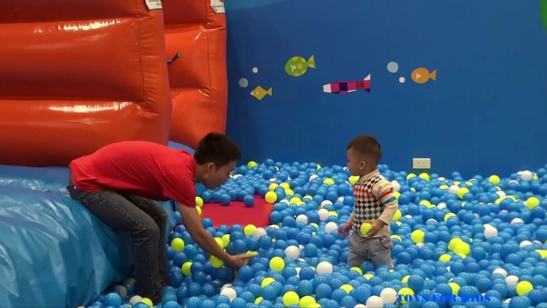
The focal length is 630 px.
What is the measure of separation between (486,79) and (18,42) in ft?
8.89

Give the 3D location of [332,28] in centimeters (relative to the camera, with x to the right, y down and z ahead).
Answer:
(39, -83, 414)

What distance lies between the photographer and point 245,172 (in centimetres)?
419

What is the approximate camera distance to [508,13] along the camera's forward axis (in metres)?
3.83

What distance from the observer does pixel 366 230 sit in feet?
8.16

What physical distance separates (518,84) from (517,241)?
1475mm

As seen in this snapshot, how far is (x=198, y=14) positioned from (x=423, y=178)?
178 centimetres

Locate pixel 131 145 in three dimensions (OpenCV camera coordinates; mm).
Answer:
(-544, -32, 2418)

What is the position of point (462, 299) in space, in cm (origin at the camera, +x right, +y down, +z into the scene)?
(64, 49, 213)

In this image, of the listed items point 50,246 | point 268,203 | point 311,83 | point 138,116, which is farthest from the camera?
point 311,83

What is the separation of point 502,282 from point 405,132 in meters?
1.97

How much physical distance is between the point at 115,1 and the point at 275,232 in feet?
4.18

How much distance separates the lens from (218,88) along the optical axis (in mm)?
3996

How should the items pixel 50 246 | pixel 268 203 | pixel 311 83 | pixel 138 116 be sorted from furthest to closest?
1. pixel 311 83
2. pixel 268 203
3. pixel 138 116
4. pixel 50 246

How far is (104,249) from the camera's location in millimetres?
2365

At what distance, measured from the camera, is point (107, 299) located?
7.43 ft

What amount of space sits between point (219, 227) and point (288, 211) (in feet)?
1.29

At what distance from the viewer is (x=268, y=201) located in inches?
138

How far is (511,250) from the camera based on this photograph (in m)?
2.57

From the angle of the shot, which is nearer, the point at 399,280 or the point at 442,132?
the point at 399,280

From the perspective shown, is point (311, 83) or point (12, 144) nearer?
point (12, 144)

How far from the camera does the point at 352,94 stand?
4176 millimetres

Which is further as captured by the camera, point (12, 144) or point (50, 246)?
point (12, 144)
